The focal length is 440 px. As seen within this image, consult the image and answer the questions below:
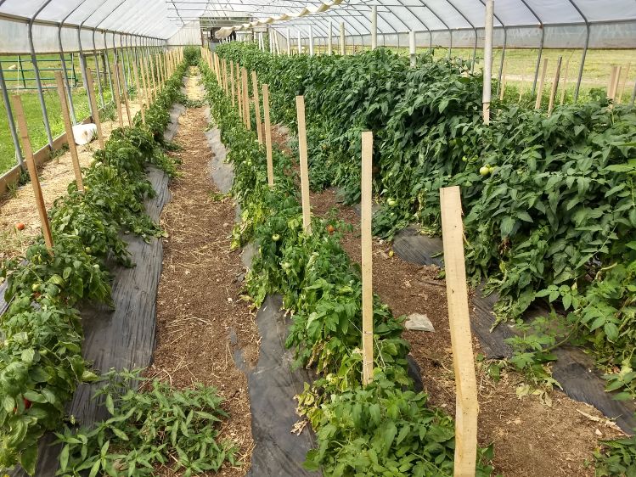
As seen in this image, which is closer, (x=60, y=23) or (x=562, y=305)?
(x=562, y=305)

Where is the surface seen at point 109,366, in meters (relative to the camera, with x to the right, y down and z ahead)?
(-1.47, 0.90, 3.08)

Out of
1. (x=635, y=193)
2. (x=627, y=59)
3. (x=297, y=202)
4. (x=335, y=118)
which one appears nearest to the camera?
(x=635, y=193)

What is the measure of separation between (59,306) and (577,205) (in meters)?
3.35

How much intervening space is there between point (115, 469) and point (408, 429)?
1.60 meters

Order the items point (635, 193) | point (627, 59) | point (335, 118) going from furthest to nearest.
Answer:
point (627, 59) → point (335, 118) → point (635, 193)

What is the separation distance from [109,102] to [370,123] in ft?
34.4

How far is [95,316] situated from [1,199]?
3683 mm

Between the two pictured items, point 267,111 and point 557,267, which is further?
point 267,111

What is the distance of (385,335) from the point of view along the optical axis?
2455 millimetres

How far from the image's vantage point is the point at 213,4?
65.2ft

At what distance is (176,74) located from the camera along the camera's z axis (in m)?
19.6

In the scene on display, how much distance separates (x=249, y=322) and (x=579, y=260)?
8.47 feet

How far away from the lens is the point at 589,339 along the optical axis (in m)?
2.73

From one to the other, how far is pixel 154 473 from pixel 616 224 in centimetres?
312

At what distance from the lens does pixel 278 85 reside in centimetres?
1006

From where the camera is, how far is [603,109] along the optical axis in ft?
10.5

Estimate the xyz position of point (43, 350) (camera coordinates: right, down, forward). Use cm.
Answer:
(-142, 58, 226)

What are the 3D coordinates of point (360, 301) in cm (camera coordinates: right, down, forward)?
(24, 36, 250)

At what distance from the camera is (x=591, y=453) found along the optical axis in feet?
7.64

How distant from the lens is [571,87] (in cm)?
1295

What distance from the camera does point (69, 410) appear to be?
258cm

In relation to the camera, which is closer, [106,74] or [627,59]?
[627,59]
